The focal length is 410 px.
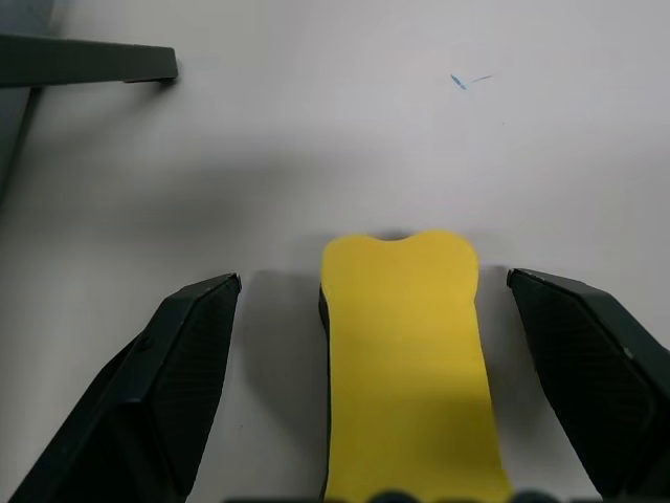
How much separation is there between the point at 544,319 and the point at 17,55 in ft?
0.387

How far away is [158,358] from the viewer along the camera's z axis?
6.4 cm

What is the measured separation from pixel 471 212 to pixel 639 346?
5.5cm

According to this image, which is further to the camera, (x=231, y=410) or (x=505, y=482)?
(x=231, y=410)

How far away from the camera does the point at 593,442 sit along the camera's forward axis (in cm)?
6.9

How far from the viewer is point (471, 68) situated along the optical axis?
0.126 metres

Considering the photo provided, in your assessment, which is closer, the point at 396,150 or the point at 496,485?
the point at 496,485

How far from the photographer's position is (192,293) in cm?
8.1

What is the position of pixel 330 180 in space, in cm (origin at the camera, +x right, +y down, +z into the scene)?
(0.0, -2.0, 11.7)

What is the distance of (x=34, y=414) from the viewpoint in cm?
10.2

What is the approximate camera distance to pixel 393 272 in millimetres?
91

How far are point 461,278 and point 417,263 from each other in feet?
0.033

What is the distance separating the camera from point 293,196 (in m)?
0.117

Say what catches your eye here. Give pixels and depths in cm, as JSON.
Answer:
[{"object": "yellow eraser", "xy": [408, 357], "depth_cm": 8.4}]

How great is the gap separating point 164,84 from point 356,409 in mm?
121

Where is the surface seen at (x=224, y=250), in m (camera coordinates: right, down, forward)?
(-0.029, 0.000, 0.113)

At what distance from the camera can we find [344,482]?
0.073 meters
